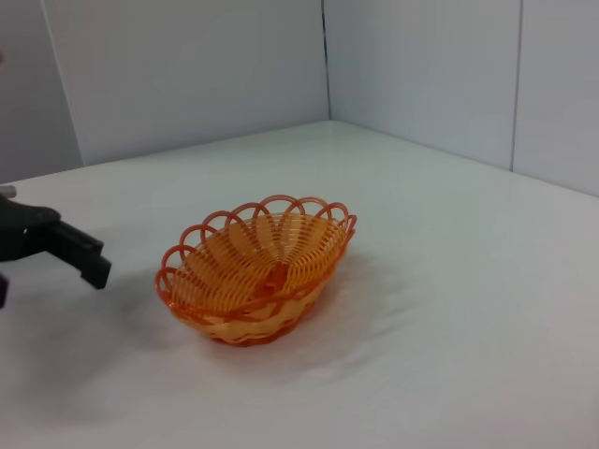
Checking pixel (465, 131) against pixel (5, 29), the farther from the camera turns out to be pixel (5, 29).
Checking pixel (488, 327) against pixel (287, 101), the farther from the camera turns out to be pixel (287, 101).
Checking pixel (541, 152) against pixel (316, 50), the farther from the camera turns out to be pixel (316, 50).
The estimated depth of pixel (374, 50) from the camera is 775 mm.
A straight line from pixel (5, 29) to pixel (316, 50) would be 436 mm long.
